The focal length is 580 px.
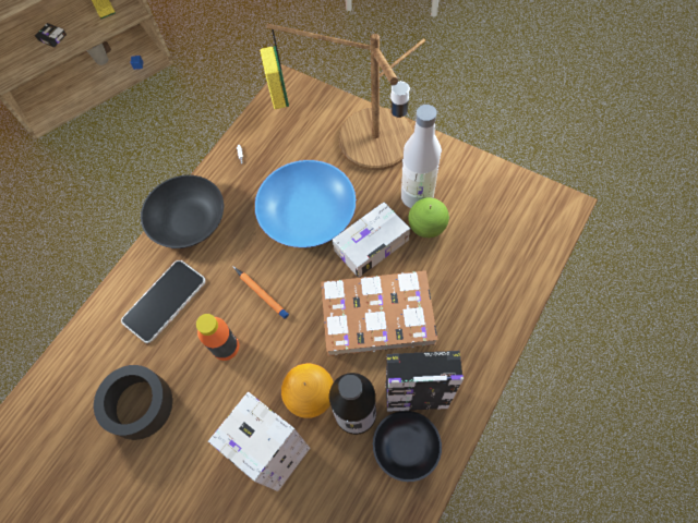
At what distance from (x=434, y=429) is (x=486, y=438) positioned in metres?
0.997

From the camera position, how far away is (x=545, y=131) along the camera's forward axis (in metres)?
2.247

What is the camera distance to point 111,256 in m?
2.104

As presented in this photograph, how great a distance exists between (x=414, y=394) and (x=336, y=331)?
0.186 m

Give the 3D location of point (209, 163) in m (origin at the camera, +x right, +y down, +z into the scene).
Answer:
(-0.271, -0.190, 1.119)

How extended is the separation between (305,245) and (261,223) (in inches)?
3.65

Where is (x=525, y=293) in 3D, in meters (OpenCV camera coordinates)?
(0.295, 0.054, 0.972)

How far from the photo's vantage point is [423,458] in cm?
86.3

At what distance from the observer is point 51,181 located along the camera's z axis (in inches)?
89.08

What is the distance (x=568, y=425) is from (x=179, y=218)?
4.418 feet

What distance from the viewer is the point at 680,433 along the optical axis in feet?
5.740

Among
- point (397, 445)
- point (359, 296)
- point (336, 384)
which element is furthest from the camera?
point (359, 296)

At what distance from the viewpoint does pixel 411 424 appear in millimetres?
882

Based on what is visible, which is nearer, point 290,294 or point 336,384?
point 336,384

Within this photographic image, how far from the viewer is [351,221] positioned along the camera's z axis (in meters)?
1.048

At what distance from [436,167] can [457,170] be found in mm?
144

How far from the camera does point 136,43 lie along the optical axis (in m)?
2.548

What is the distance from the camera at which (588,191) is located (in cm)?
212.3

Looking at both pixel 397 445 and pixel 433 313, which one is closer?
pixel 397 445

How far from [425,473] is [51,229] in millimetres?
1868

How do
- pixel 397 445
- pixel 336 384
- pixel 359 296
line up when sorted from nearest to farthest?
pixel 336 384, pixel 397 445, pixel 359 296

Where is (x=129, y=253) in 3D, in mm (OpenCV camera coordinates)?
(-400, -15, 1043)
